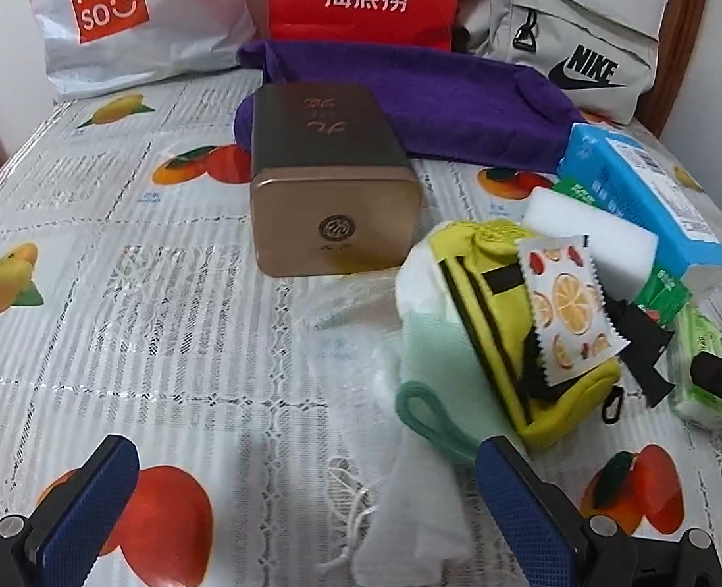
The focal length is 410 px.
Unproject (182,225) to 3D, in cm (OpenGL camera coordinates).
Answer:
(-10.9, 4.3, -23.0)

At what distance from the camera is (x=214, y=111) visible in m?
0.333

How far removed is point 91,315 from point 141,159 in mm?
156

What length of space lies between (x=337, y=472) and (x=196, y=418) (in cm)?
6.4

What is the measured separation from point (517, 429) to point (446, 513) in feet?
0.146

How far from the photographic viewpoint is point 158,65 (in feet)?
1.139

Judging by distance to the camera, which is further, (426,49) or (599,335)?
(426,49)

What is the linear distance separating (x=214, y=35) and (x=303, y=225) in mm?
331

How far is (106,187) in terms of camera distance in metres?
0.250

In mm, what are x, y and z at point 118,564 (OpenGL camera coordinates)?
(-91, -105, -109)

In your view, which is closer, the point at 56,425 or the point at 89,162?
the point at 56,425

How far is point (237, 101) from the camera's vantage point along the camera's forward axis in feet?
1.143

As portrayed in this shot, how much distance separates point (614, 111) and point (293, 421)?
63.0 centimetres

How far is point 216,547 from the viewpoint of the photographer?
123 millimetres

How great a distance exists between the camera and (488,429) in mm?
148

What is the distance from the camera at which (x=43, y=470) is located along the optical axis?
0.124m

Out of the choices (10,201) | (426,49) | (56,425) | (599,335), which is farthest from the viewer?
(426,49)

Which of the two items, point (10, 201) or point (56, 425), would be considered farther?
point (10, 201)

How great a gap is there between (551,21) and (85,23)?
55.1cm

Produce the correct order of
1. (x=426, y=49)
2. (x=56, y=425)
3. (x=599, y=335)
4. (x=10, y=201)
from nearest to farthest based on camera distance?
1. (x=56, y=425)
2. (x=599, y=335)
3. (x=10, y=201)
4. (x=426, y=49)

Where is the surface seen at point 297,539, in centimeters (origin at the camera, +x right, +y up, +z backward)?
(-2.2, -9.2, -13.1)

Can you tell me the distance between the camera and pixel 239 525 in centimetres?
13.0

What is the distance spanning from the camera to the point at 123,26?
29.0 centimetres
